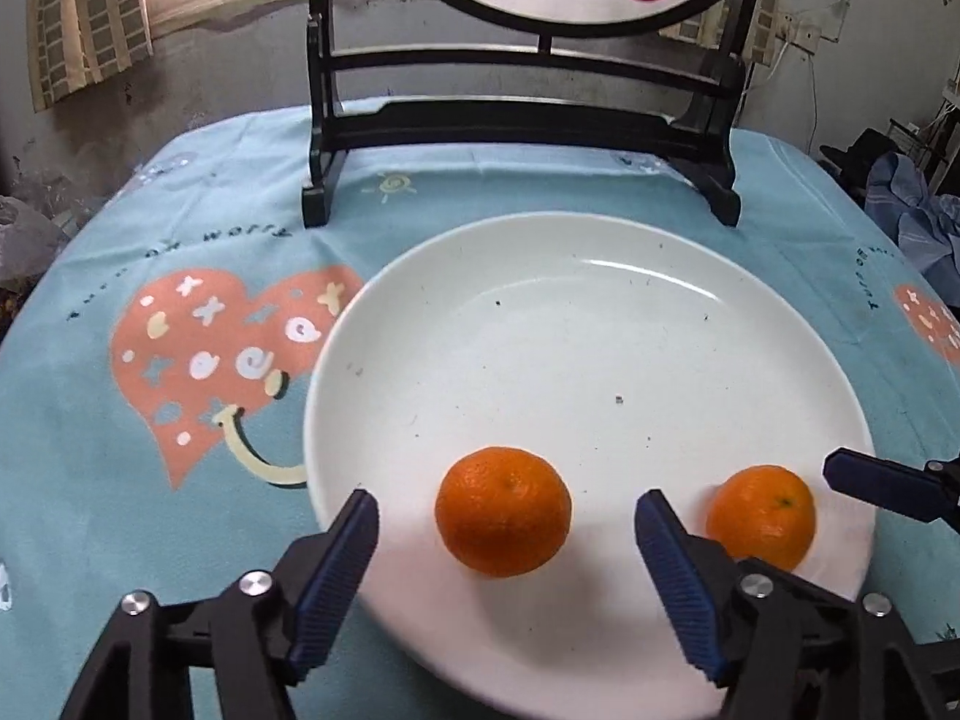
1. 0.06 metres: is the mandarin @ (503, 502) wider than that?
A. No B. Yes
A. No
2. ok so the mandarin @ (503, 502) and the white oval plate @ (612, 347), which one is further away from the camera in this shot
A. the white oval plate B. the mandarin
A. the white oval plate
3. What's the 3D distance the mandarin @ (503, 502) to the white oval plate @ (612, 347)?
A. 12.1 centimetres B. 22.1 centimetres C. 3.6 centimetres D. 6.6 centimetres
A. 12.1 centimetres
